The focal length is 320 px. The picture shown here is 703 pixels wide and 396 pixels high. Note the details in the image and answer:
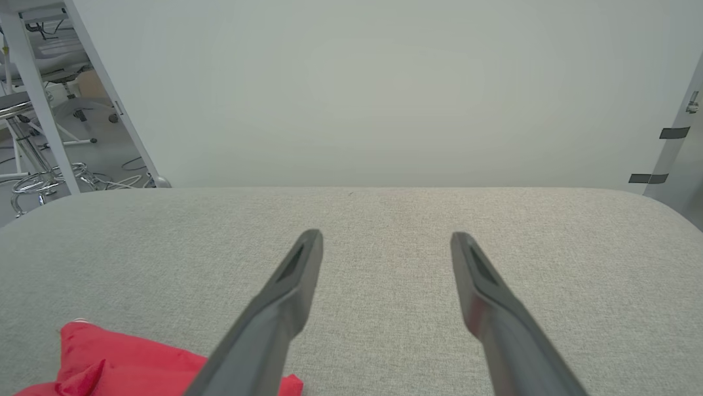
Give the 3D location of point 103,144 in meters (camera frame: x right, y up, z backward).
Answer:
(-1.604, 0.345, -2.180)

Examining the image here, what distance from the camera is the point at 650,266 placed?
0.994 ft

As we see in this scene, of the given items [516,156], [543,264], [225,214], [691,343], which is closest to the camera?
[691,343]

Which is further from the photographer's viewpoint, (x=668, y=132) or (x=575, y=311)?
(x=668, y=132)

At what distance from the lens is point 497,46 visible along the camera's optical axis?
1.720 feet

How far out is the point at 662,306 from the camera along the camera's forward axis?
10.27 inches

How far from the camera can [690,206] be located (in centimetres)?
111.6

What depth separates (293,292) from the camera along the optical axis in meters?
0.082

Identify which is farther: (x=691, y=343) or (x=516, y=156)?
(x=516, y=156)

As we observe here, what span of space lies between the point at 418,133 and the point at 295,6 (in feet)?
1.046

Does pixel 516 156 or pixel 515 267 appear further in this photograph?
pixel 516 156

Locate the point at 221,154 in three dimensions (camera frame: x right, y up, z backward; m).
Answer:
(-0.322, 0.108, -0.830)

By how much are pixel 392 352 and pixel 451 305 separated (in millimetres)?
73

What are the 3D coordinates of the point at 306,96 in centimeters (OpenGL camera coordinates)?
(-9.1, 20.8, -67.5)

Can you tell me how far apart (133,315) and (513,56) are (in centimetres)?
63.4

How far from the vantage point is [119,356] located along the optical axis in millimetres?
257

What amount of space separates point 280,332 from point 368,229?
1.089ft

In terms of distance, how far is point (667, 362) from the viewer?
220 mm

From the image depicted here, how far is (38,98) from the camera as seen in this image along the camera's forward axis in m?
1.085

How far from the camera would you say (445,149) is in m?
0.652

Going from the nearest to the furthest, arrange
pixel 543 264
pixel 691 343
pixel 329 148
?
pixel 691 343 → pixel 543 264 → pixel 329 148

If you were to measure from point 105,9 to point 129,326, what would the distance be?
0.698 metres

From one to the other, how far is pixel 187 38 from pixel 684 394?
0.875 meters
